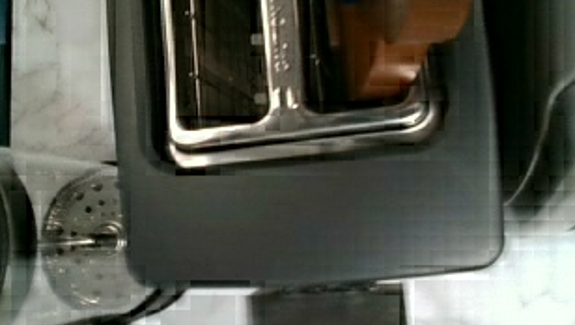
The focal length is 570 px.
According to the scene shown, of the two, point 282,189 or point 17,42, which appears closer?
point 282,189

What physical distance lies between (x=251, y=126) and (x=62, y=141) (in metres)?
0.271

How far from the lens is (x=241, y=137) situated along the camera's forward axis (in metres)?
0.206

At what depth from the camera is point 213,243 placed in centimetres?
20.3

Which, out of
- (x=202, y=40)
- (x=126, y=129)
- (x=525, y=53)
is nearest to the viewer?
(x=525, y=53)

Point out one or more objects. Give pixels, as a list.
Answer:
- brown slice [404,15]

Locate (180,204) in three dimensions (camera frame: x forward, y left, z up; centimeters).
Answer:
(20.8, 3.9, -1.5)

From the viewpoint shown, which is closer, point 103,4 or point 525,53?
point 525,53

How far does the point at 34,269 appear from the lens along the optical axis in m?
0.232

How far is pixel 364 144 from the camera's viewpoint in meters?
0.196

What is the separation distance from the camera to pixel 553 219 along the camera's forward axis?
0.234 m

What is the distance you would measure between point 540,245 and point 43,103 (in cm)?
36.0

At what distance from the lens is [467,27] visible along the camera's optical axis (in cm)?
19.0

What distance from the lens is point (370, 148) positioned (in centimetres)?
19.5

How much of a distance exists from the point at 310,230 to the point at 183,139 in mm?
58

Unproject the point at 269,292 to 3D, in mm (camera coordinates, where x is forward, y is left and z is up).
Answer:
(227, 7, -51)

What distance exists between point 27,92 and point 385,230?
1.153 ft

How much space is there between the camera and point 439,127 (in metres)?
0.190
